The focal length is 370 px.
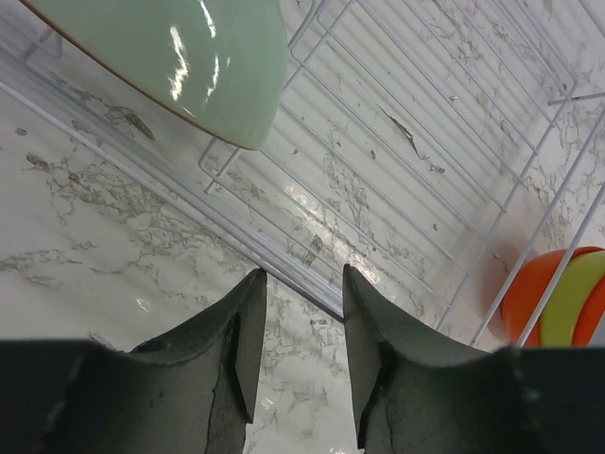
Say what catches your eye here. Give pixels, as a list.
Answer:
- green bowl (180,57)

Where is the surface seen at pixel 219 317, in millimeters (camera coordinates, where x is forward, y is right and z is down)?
(93, -22, 22)

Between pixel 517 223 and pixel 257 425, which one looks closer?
pixel 257 425

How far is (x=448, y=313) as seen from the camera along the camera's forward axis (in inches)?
11.88

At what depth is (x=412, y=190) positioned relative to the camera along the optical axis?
0.287 metres

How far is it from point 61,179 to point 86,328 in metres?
0.088

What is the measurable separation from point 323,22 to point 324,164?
10.0 centimetres

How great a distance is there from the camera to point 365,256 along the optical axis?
27.6cm

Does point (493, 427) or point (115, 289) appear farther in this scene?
point (115, 289)

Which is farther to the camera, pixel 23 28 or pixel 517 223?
pixel 517 223

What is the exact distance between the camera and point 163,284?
0.756 feet

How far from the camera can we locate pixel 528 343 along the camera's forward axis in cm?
26.7

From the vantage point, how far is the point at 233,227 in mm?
243

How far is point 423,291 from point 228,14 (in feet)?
0.781

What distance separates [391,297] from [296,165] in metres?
0.124

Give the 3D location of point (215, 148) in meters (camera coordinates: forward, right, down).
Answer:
(0.238, -0.060, -0.052)

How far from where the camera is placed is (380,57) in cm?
27.4

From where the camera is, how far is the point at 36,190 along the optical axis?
0.676ft
